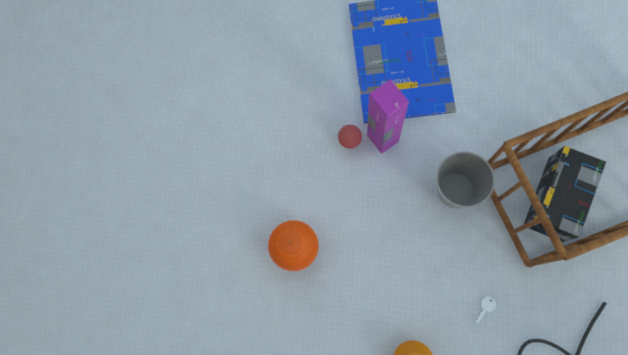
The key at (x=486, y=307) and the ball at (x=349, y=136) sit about 0.362m from each other.
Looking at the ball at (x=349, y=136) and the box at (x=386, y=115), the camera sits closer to the box.
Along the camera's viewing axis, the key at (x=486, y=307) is 0.829m out.
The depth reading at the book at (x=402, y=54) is 0.940m.
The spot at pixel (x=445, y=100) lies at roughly 0.912m from the camera.
